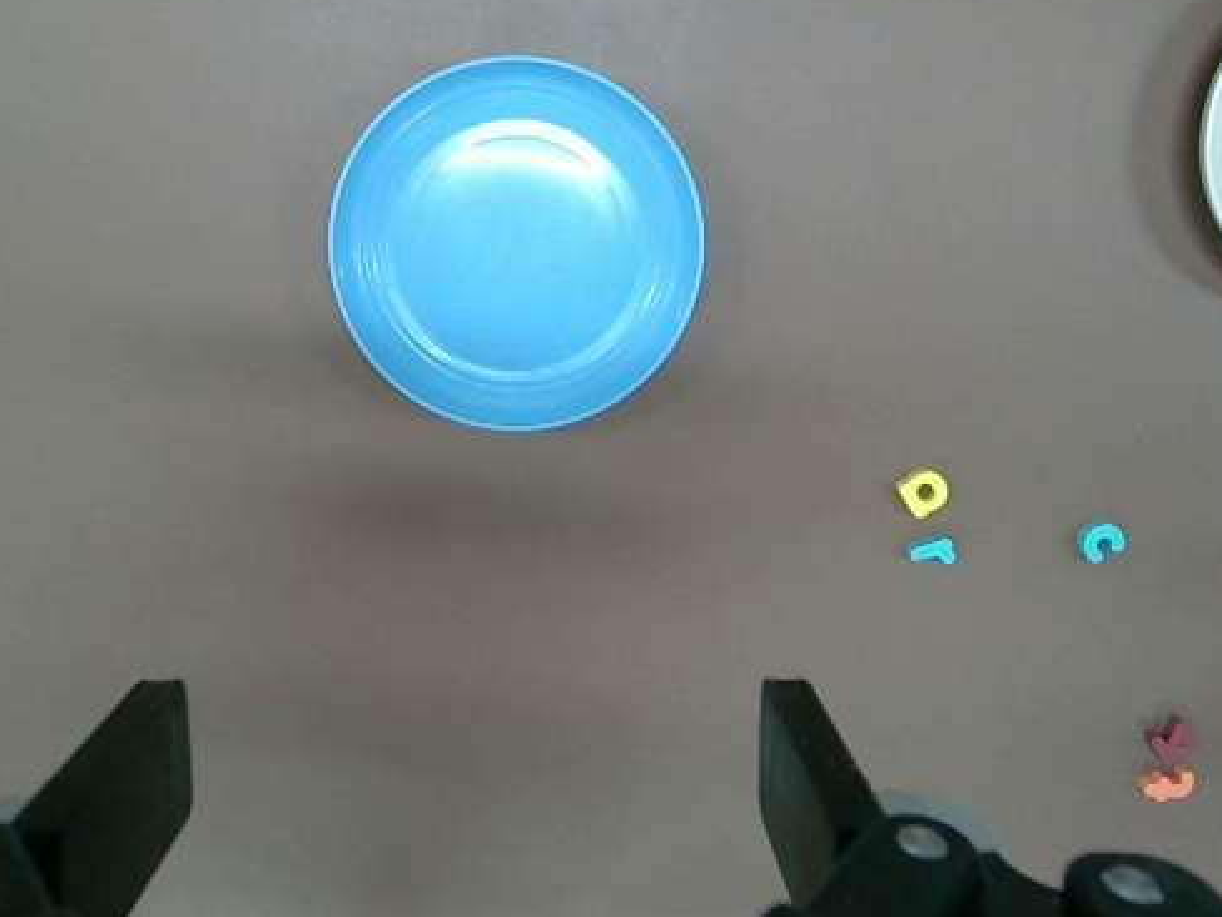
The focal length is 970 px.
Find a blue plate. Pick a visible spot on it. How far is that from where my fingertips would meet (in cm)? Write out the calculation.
Where the fingertips would meet: pixel (477, 701), depth ≈ 16.4 cm
Blue plate: pixel (517, 216), depth ≈ 52.7 cm
Forward = object depth − fingertip depth = 52.7 − 16.4 = 36.3 cm
Right of the fingertips ≈ -0.1 cm
Down from the fingertips ≈ -12.6 cm
Total distance = √(forward² + right² + down²) = √(36.3² + (-0.1)² + (-12.6)²) = 38.4 cm
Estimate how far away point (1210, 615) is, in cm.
58.3
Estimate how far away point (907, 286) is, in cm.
54.5
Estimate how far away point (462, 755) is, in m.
0.587
